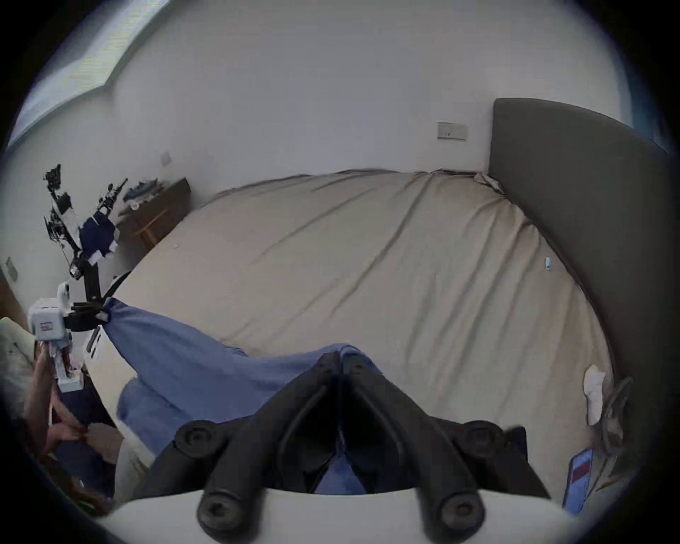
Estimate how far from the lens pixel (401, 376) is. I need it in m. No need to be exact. 0.29 m
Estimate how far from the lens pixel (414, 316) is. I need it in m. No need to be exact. 0.37 m
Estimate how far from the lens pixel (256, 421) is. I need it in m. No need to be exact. 0.05 m
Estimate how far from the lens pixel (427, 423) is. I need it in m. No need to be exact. 0.05 m
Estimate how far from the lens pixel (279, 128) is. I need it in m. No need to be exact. 0.99 m
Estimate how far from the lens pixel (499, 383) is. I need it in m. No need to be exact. 0.24 m
